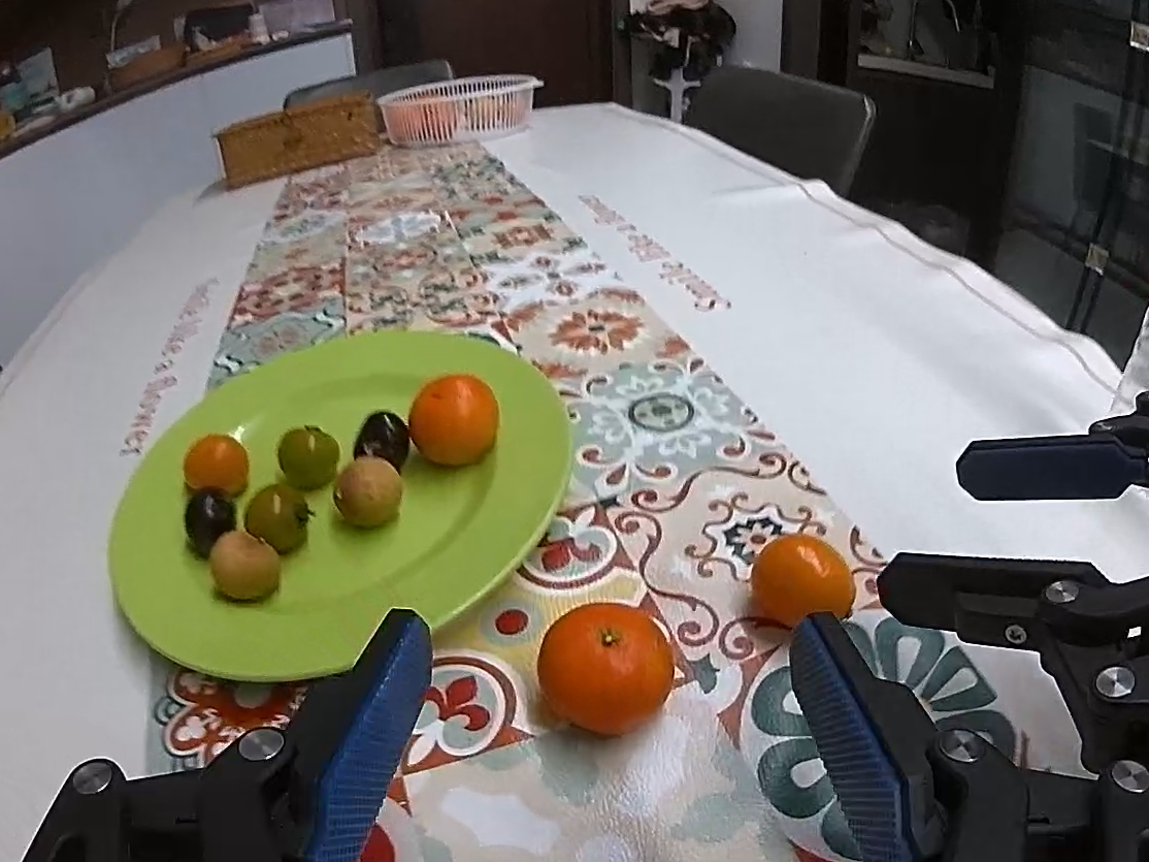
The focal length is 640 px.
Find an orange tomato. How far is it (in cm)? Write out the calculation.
Pixel: (798, 576)
Edges: (751, 587), (848, 569)
Span in pixels = sqrt((848 - 751)^2 + (587 - 569)^2) = 99 px
Actual span ≈ 3.3 cm
Depth = focal length * actual span / span in pixels = 640 * 3.3 / 99 = 21.3 cm
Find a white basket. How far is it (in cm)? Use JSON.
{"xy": [471, 105], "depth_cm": 84.0}
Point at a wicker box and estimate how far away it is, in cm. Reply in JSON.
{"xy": [317, 133], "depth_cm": 79.5}
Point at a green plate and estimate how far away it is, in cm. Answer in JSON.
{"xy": [465, 525], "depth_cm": 24.0}
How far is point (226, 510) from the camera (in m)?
0.227
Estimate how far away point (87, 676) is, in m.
0.185
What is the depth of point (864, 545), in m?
0.239
